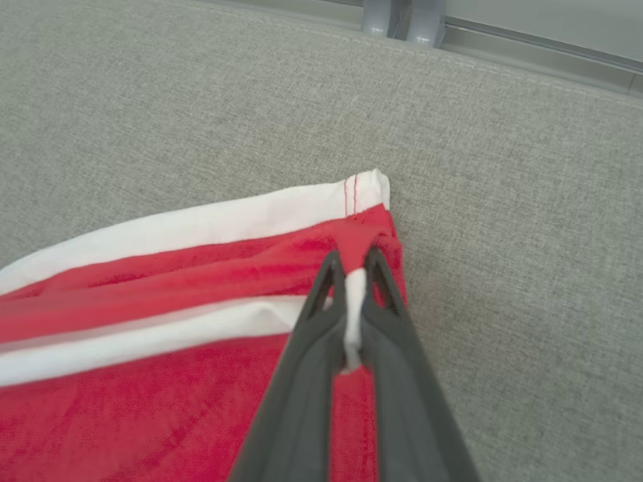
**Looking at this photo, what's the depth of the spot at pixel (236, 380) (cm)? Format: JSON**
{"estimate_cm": 15.4}

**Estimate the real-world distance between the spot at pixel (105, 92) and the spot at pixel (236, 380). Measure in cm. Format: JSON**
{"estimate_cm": 17.7}

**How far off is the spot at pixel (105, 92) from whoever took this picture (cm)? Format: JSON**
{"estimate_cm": 21.9}

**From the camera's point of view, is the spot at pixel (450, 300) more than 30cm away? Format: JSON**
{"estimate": false}

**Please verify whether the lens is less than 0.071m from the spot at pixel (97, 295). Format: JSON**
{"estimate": false}

